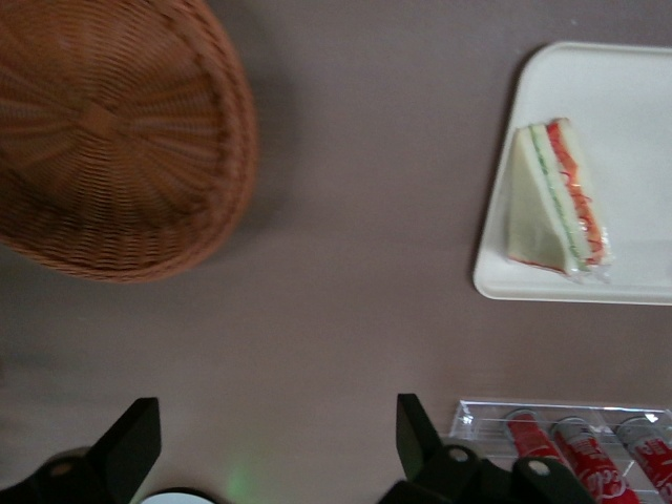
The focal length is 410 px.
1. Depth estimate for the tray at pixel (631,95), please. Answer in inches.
I'd say 15 in.
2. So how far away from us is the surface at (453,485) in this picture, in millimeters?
The surface at (453,485) sits about 93 mm away.
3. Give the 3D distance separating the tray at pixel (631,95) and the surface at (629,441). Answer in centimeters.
Roughly 46 cm in a straight line.
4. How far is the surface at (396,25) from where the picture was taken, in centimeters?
35 cm, roughly.
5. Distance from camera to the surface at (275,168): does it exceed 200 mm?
Yes.
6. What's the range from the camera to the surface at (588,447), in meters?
Maybe 0.53 m.
